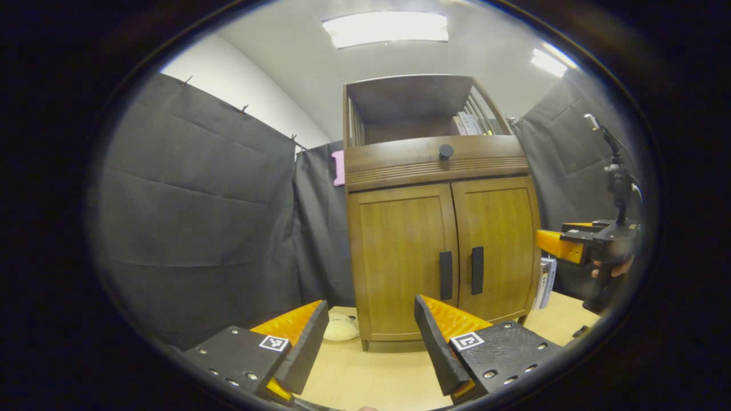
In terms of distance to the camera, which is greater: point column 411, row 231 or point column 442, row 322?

Point column 411, row 231.

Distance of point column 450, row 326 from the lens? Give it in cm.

Roughly 8.0 centimetres.

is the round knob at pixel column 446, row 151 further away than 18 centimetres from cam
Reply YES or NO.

YES.

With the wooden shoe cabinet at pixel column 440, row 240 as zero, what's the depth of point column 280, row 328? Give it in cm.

Roughly -28.4 centimetres.

